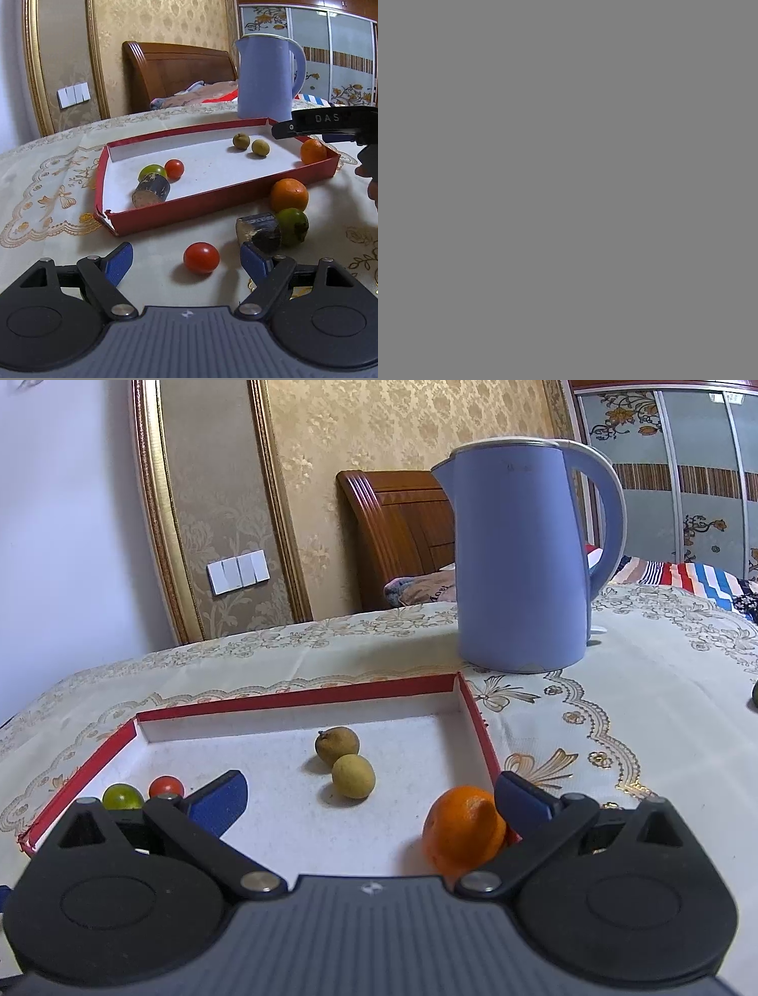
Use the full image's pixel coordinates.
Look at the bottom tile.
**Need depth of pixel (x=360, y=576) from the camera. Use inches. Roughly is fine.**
51 in.

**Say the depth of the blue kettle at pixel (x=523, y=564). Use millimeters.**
324 mm.

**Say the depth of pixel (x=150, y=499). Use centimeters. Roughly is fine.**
76 cm.

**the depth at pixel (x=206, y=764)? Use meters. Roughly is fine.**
0.29 m.

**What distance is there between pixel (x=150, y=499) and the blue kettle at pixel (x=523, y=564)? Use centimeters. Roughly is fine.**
93 cm.

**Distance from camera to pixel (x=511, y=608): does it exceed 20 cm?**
Yes.

